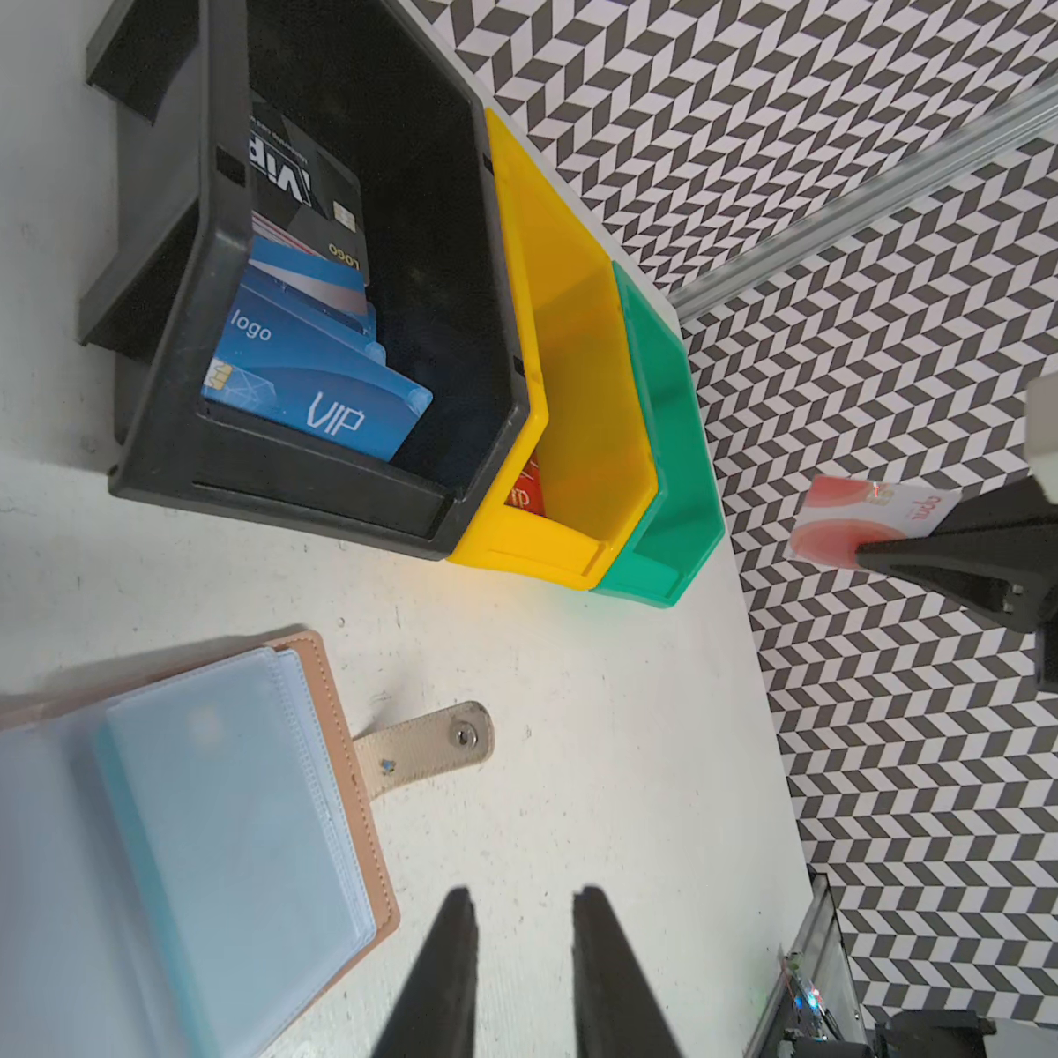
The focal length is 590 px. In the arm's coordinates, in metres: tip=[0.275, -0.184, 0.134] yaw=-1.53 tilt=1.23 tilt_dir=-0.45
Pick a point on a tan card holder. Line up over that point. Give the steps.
Tan card holder: pixel (17, 852)
Going straight down, the gripper lands at: (157, 909)
Gap right in the picture ≈ -0.035 m
Gap up in the picture ≈ 0.010 m
Picture right, in the arm's axes = (cos(yaw), sin(yaw)) = (cos(-1.53), sin(-1.53)) = (0.041, -0.999)
Picture up, in the arm's axes = (-sin(yaw), cos(yaw)) = (0.999, 0.041)
Move = gap right * picture right + gap up * picture up = -0.035 * (0.041, -0.999) + 0.010 * (0.999, 0.041) = (0.009, 0.035) m
New position = tip + move = (0.275, -0.184) + (0.009, 0.035) = (0.284, -0.149) m
Distance to move = sqrt(0.009^2 + 0.035^2) = 0.036 m
Lined up already (within 0.02 m)? 0.036 >= 0.02, so no
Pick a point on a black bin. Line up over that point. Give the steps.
Black bin: pixel (298, 484)
Going straight down, the gripper lands at: (157, 909)
Gap right in the picture ≈ -0.005 m, after correcting for the viewing angle (in raw pixels, the point is right of the landing spot)
Gap up in the picture ≈ 0.108 m
Picture right, in the arm's axes = (cos(yaw), sin(yaw)) = (cos(-1.53), sin(-1.53)) = (0.041, -0.999)
Picture up, in the arm's axes = (-sin(yaw), cos(yaw)) = (0.999, 0.041)
Move = gap right * picture right + gap up * picture up = -0.005 * (0.041, -0.999) + 0.108 * (0.999, 0.041) = (0.108, 0.009) m
New position = tip + move = (0.275, -0.184) + (0.108, 0.009) = (0.383, -0.175) m
Distance to move = sqrt(0.108^2 + 0.009^2) = 0.108 m
Lined up already (within 0.02 m)? 0.108 >= 0.02, so no
